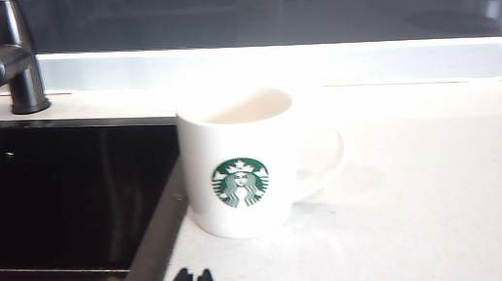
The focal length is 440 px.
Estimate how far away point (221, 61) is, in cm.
61.0
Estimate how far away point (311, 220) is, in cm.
33.1
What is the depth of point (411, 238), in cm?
30.6
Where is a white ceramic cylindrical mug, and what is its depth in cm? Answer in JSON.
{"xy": [240, 139], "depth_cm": 27.9}
